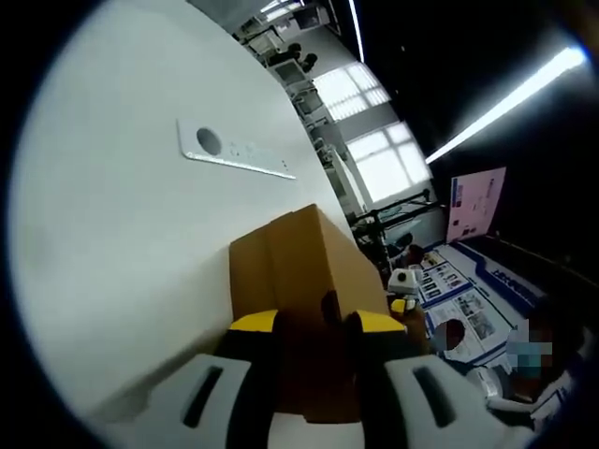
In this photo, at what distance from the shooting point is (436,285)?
2748mm

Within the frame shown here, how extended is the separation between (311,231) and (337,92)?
5.78 meters

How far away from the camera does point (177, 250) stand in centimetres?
12.5

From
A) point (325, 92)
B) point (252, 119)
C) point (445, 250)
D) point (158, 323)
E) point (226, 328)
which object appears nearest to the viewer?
point (158, 323)

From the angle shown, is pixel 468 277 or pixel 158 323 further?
pixel 468 277

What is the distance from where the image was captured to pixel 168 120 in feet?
0.47

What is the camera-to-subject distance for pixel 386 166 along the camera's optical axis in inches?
184.02

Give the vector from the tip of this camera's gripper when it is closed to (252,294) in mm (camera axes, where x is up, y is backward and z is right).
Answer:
(0, -11, -42)

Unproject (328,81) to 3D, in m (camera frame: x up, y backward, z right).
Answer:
(4.074, -4.485, 0.469)

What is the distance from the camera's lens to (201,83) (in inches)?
8.33

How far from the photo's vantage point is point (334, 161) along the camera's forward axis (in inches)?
91.53

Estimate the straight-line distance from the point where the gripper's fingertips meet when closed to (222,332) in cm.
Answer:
7.9

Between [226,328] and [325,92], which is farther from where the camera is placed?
[325,92]

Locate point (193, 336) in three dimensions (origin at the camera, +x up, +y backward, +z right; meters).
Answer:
(-0.079, -0.106, -0.085)

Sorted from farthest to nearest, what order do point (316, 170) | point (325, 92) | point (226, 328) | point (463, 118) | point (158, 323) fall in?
point (325, 92)
point (463, 118)
point (316, 170)
point (226, 328)
point (158, 323)

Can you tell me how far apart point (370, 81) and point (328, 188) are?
5.48 meters

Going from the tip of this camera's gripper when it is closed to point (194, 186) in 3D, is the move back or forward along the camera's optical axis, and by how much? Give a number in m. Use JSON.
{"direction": "forward", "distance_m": 0.038}

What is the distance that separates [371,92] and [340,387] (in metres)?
5.92

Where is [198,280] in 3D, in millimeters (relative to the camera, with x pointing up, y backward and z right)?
(-43, -134, -90)

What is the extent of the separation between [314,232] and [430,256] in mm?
4718

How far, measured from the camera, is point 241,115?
30.3 cm

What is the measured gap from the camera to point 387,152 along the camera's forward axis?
461.7 centimetres

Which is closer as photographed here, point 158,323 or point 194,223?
point 158,323

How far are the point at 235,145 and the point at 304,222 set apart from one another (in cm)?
19.7

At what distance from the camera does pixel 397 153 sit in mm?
4558

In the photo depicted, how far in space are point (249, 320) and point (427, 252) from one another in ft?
17.01

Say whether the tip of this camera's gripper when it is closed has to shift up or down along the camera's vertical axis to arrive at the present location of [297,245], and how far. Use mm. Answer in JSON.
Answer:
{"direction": "up", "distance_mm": 37}
